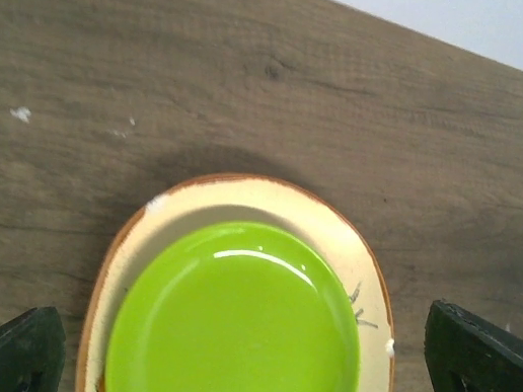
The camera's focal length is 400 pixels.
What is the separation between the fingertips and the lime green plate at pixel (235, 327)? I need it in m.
The lime green plate at pixel (235, 327) is 0.148 m away.
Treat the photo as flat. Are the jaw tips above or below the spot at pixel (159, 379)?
The jaw tips appear above the spot at pixel (159, 379) in the photo.
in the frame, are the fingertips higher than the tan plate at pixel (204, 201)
No.
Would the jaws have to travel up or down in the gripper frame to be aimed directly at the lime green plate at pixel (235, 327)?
To aim directly at the lime green plate at pixel (235, 327), the end effector must shift, in its own frame, down.
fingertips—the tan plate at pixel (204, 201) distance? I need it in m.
The gap is 0.146 m.
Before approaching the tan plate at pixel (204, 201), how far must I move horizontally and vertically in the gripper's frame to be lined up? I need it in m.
In the gripper's frame, pointing the fingers straight at the tan plate at pixel (204, 201) calls for a shift of 0.023 m left and 0.037 m down.
